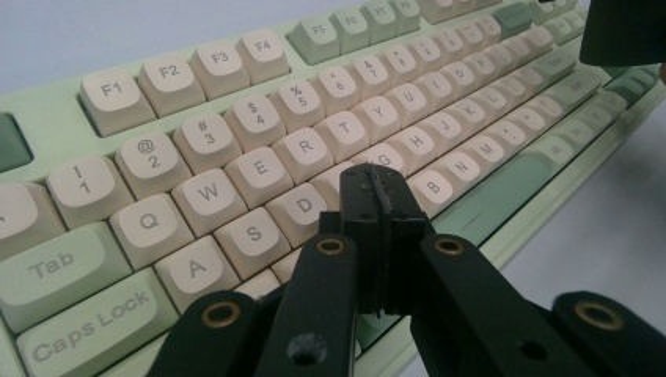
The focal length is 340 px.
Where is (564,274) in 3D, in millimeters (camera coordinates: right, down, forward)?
(109, 40, 160)

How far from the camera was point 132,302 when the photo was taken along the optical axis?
87mm

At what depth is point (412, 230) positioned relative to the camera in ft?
0.254

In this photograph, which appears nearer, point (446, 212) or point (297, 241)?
point (297, 241)

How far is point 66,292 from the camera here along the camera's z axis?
3.36 inches

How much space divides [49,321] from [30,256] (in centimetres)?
1.7

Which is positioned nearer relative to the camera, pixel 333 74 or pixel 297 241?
pixel 297 241

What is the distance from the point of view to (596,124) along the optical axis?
177mm

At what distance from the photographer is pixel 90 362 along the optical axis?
0.261 ft

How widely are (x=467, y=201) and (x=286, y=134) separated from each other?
0.075 meters

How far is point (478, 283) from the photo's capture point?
6.2cm

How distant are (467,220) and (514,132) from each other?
0.058 metres

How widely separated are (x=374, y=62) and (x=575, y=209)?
134 millimetres

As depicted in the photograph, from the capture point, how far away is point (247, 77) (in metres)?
0.133

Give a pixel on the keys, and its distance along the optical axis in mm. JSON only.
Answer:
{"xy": [259, 168], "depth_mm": 115}

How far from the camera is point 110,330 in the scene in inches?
3.26

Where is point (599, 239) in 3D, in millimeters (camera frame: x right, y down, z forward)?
(138, 26, 176)

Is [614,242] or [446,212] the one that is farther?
[614,242]
